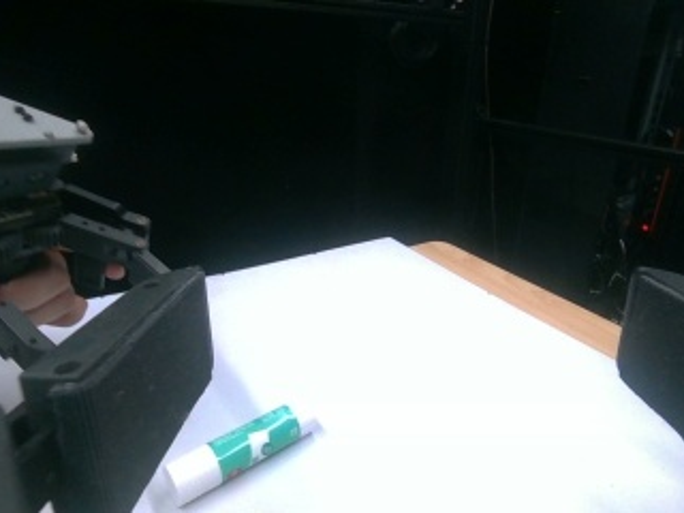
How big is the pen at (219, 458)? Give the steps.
Physical size ≈ 8.4 cm
Edge pixels: (172, 486), (298, 414)
Apparent size = √((298 − 172)² + (486 − 414)²) = 145 px
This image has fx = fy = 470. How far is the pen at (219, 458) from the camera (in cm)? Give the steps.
Depth = focal length × physical size ÷ apparent size = 470 × 8.4 ÷ 145 = 27.2 cm
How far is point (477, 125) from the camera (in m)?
1.39
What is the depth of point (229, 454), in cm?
27.9
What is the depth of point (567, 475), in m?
0.30
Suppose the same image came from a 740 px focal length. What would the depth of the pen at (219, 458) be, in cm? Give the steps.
Depth = focal length × physical size ÷ apparent size = 740 × 8.4 ÷ 145 = 42.9 cm
